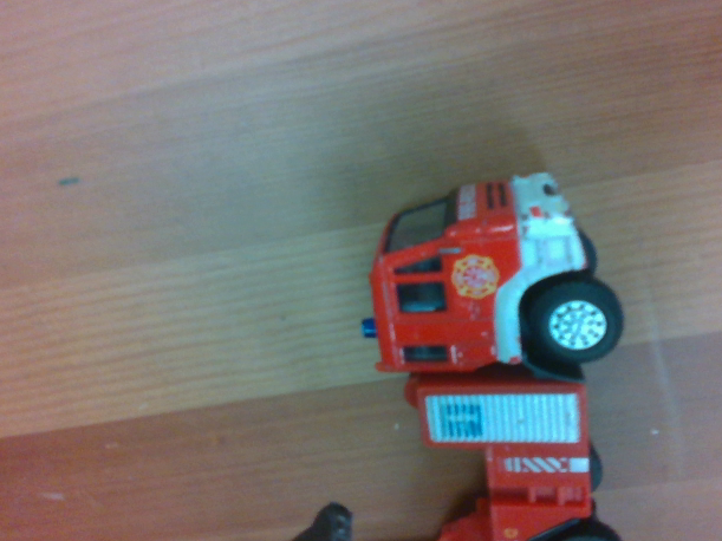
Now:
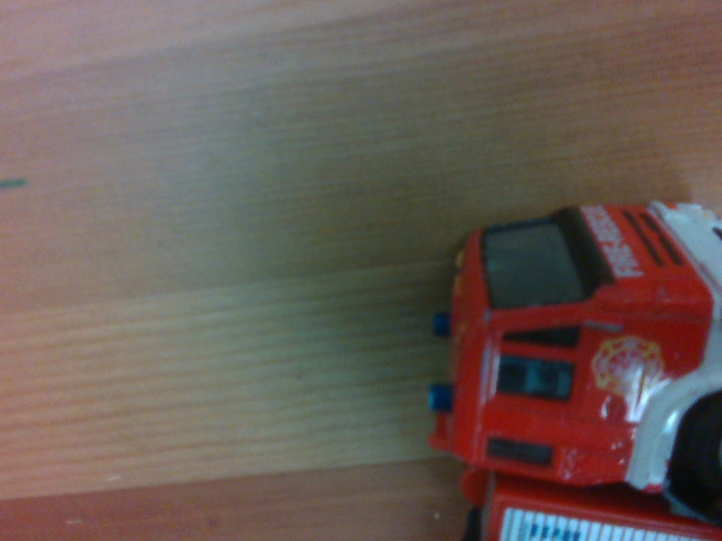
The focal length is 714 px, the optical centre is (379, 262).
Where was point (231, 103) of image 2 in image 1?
[224, 116]
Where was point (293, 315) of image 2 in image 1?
[276, 271]
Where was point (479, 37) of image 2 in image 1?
[394, 63]
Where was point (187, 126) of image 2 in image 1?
[194, 135]
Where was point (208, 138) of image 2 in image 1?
[209, 142]
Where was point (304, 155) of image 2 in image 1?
[278, 151]
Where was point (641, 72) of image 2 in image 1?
[507, 83]
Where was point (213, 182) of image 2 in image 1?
[214, 174]
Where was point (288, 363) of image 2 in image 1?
[274, 308]
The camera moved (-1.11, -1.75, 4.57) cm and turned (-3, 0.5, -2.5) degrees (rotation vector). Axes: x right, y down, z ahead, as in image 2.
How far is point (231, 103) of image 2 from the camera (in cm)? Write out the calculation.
Same point in image 1: (224, 116)
Lens distortion: small
Without the rotation = (224, 116) rotated by (3, -0.5, 2.5) degrees = (223, 69)
Disparity in y = 69 - 103 = -34 px
Pixels from centre = 69 - 262 = -193 px
Depth = (focal length * move down - pixels from centre * move ahead) / disparity = (714 * (-1.75) - (-193) * 4.57) / (-34) = (-1249.5 - (-882.01)) / (-34) = -367.49 / (-34) = 10.8 cm
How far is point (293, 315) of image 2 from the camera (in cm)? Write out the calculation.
Same point in image 1: (276, 271)
Lens distortion: small
Without the rotation = (276, 271) rotated by (3, -0.5, 2.5) degrees = (270, 229)
Disparity in y = 229 - 315 = -86 px
Pixels from centre = 229 - 262 = -33 px
Depth = (focal length * move down - pixels from centre * move ahead) / disparity = (714 * (-1.75) - (-33) * 4.57) / (-86) = (-1249.5 - (-150.81)) / (-86) = -1098.69 / (-86) = 12.8 cm
